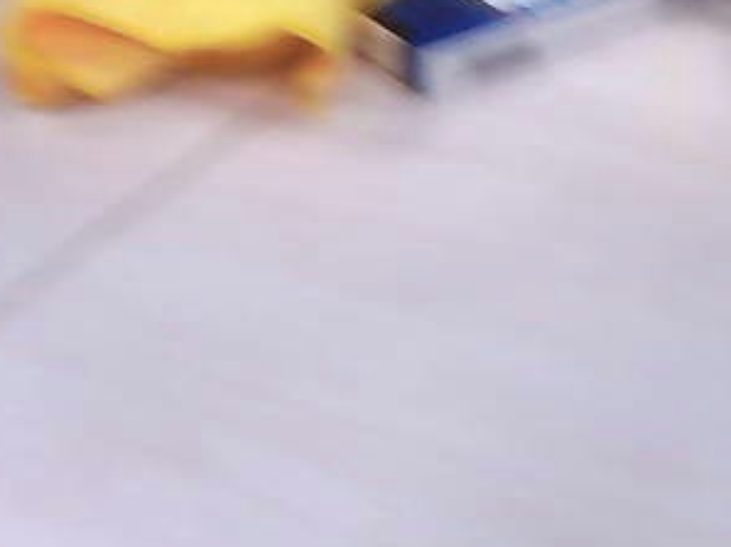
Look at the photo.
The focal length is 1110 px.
### From this vantage point, how far off is pixel 432,229?
42.0 centimeters

### Which is farther out, pixel 577,13 or pixel 8,518?
pixel 577,13

### Estimate the camera's range to pixel 548,11.
51.6 centimeters

